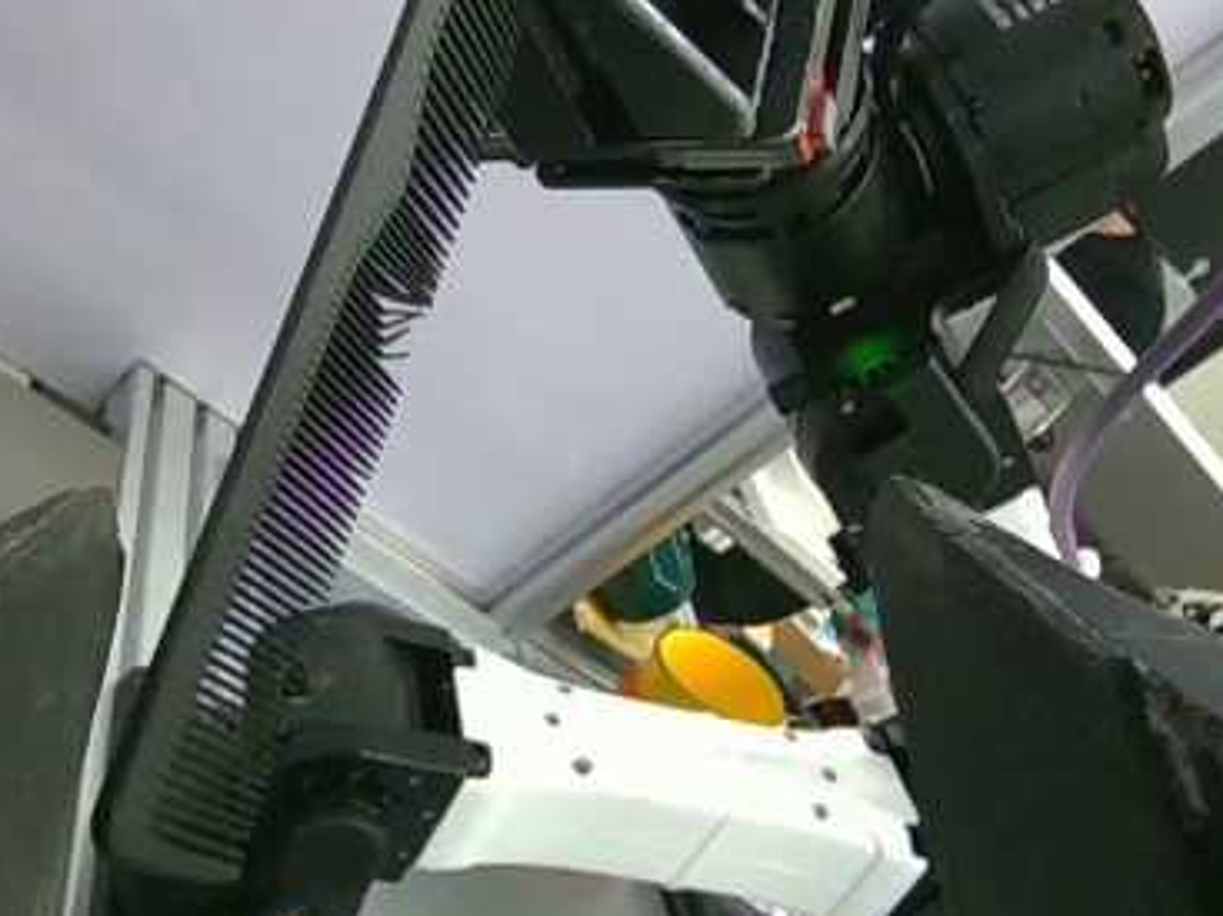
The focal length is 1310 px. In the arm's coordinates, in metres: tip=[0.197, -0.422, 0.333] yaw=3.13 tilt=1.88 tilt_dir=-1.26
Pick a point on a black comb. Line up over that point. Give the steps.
Black comb: pixel (348, 314)
Spot straight below the gripper: (290, 687)
Error right in the picture ≈ -0.022 m (as if seen from straight overhead; perspective puts the point's pixel right of the landing spot)
Error up in the picture ≈ 0.030 m
Picture right, in the arm's axes = (cos(yaw), sin(yaw)) = (cos(3.13), sin(3.13)) = (-1.000, 0.012)
Picture up, in the arm's axes = (-sin(yaw), cos(yaw)) = (-0.012, -1.000)
Move = error right * picture right + error up * picture up = -0.022 * (-1.000, 0.012) + 0.030 * (-0.012, -1.000) = (0.022, -0.030) m
New position = tip + move = (0.197, -0.422) + (0.022, -0.030) = (0.219, -0.452) m
Distance to move = sqrt(0.022^2 + (-0.030)^2) = 0.037 m
Lined up already (within 0.02 m)? 0.037 >= 0.02, so no
